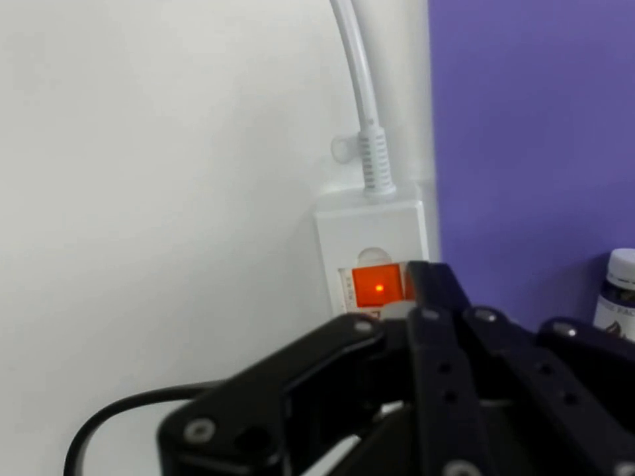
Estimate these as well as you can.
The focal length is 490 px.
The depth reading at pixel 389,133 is 9.1 inches.
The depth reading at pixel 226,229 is 10.2 inches.
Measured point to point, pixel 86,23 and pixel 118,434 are 9.4 inches apart.
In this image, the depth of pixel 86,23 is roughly 9.2 inches.
